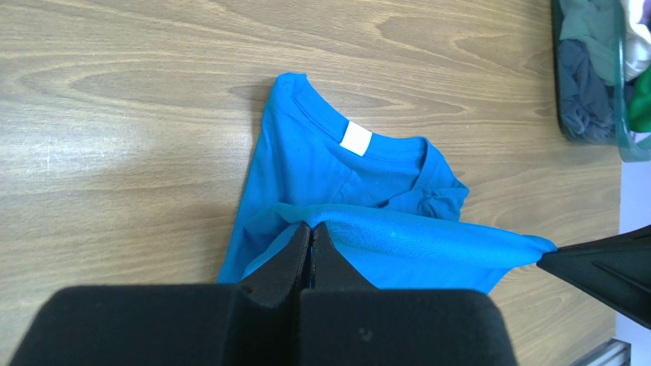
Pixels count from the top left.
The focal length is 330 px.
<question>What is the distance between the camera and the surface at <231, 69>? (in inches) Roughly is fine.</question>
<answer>10 inches</answer>
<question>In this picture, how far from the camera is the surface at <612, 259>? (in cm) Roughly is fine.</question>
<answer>25 centimeters</answer>
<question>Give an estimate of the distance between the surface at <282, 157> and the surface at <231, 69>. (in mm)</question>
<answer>76 millimeters</answer>
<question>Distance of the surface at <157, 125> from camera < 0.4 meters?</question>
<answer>Yes</answer>
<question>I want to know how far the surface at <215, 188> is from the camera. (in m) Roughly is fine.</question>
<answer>0.25 meters</answer>
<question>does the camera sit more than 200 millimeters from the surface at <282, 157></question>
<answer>Yes</answer>
